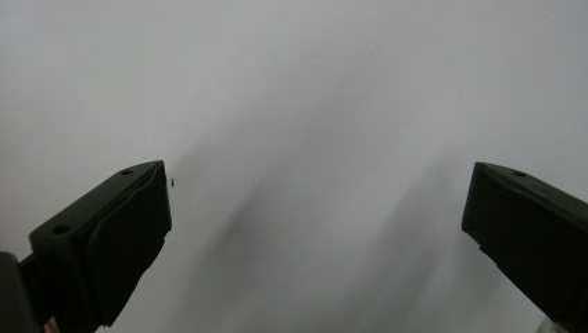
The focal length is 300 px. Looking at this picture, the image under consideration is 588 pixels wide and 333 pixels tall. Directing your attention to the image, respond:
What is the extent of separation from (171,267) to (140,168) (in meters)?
0.048

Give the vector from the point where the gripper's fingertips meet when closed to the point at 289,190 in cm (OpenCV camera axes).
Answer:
(-1.2, 0.2, 0.4)

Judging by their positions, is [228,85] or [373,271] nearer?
[373,271]

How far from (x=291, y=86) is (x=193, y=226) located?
7.0 cm

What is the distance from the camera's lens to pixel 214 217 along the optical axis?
0.117m

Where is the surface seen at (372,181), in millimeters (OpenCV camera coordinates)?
(30, 5, 115)

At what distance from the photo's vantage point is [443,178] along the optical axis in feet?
0.373

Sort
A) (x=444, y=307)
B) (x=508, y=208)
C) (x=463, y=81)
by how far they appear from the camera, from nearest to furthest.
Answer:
(x=508, y=208)
(x=444, y=307)
(x=463, y=81)

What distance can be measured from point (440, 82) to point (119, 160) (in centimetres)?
13.7

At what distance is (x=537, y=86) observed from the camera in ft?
0.392

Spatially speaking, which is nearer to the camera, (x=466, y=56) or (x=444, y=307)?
(x=444, y=307)

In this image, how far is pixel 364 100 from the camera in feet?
0.407

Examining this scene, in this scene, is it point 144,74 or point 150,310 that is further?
point 144,74

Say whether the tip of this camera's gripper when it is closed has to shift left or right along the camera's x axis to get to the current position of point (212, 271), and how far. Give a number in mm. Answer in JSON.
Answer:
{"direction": "left", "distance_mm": 40}

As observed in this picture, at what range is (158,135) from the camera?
12.8 centimetres

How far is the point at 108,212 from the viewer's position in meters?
0.065

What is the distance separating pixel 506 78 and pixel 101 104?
17.3 cm

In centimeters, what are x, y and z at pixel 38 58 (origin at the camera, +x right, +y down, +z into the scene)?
(-12.3, -5.2, 14.3)

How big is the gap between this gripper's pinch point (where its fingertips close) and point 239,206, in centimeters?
3.2

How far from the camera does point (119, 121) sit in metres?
0.131

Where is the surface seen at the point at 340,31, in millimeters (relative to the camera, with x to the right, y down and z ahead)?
(21, -60, 133)

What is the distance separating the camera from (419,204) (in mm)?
112

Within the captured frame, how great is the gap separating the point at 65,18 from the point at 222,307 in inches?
6.17

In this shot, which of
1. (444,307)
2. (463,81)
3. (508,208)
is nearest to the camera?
(508,208)

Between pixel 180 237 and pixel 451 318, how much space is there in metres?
0.101

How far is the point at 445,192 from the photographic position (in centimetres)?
11.2

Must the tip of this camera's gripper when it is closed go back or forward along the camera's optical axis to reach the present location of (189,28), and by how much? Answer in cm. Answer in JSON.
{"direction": "forward", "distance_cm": 2.7}
